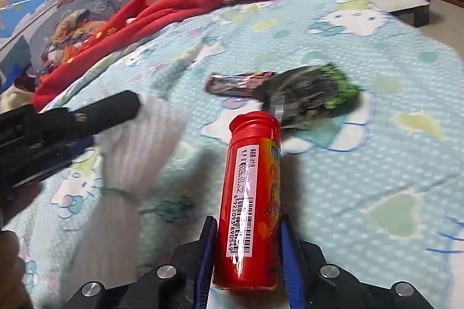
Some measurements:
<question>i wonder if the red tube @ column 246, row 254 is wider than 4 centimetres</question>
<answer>no</answer>
